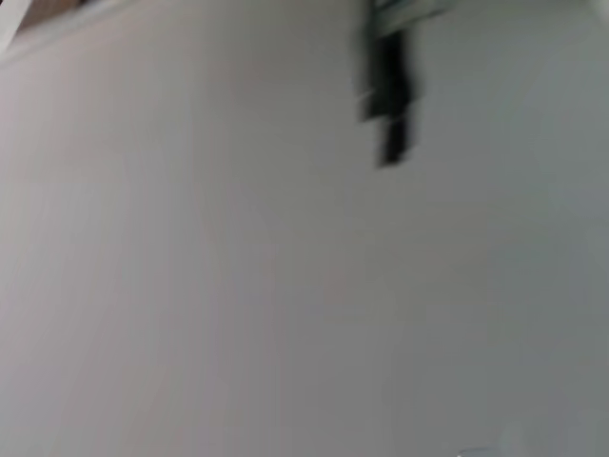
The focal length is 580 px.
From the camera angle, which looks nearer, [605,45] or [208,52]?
[605,45]

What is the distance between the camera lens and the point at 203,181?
617 mm

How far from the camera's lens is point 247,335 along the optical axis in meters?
0.51

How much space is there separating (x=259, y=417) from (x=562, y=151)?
330 mm

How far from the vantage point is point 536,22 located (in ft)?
1.80

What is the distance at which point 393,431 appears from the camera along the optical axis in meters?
0.43

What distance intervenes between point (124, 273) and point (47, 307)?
0.10 meters

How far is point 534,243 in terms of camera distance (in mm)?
454

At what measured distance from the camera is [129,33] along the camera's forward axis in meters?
0.78

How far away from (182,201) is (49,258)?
170mm

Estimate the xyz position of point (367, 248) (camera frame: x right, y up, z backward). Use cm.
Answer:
(6.1, -1.5, -50.7)

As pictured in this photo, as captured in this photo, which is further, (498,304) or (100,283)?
(100,283)

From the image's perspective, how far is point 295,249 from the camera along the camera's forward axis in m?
0.54

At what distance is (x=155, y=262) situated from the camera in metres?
0.59

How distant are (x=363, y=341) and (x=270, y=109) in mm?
284

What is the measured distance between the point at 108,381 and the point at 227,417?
13.6cm

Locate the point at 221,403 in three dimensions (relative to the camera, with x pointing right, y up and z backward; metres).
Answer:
(-0.065, -0.146, -0.493)

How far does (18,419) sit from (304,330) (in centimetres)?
29.9

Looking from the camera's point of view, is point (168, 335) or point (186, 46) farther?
point (186, 46)

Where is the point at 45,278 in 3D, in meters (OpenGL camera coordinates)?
(-0.276, -0.052, -0.639)

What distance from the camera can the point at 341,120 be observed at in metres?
0.58
